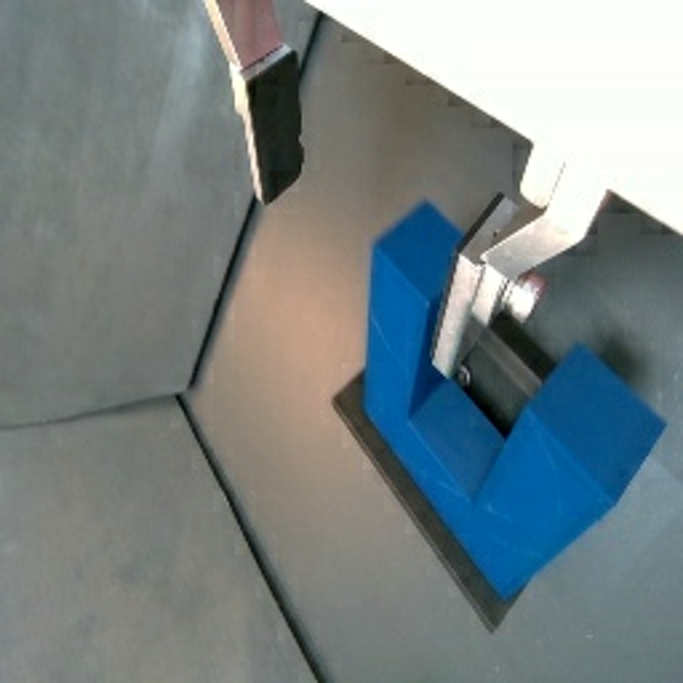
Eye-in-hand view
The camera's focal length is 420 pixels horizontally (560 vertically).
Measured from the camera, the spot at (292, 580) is 32.0 cm away.
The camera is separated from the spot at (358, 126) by 27.3 cm.
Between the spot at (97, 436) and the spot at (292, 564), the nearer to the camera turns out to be the spot at (292, 564).
